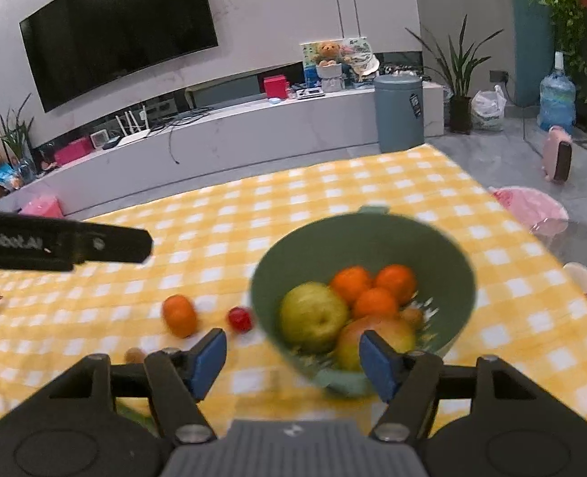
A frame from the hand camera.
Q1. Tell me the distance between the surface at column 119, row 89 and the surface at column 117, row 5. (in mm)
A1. Roughly 564 mm.

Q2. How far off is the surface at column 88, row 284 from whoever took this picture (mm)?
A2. The camera is 489 mm from the surface at column 88, row 284.

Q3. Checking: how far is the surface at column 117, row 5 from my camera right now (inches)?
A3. I'd say 55.9 in.

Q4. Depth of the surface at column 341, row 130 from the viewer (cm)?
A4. About 181.5 cm from the camera.

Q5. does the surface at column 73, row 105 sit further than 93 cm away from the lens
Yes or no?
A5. yes

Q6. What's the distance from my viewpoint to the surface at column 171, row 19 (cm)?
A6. 152.2 cm, roughly.

